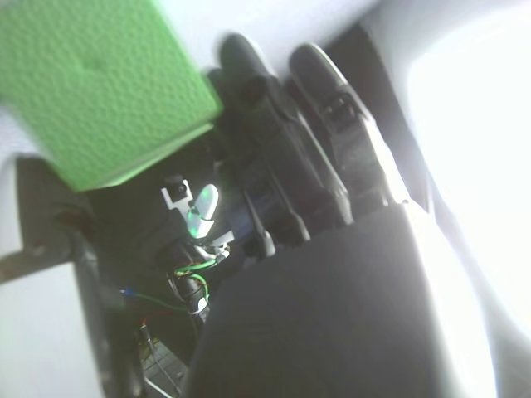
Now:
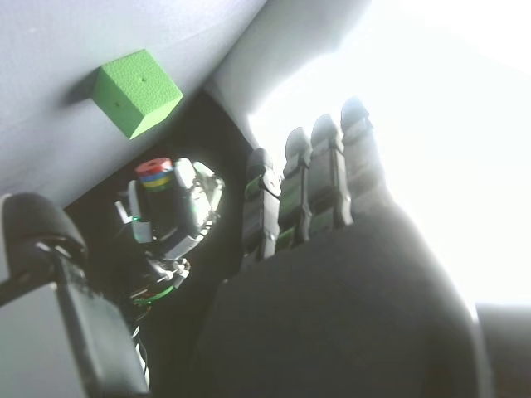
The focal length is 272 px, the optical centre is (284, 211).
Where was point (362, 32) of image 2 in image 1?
out of view
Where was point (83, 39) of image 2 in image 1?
out of view
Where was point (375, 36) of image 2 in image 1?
out of view
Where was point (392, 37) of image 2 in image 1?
out of view
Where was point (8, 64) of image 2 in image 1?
out of view
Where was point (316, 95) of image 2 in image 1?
out of view
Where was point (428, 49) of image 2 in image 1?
out of view
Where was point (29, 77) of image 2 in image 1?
out of view
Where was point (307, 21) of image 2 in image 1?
out of view
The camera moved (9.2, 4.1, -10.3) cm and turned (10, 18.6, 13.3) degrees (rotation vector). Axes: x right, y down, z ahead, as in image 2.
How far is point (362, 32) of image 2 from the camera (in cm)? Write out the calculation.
Same point in image 1: out of view, so can't triangulate
Depth ~ 43.2 cm
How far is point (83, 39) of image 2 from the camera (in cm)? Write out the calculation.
Same point in image 1: out of view, so can't triangulate
Depth ~ 21.7 cm
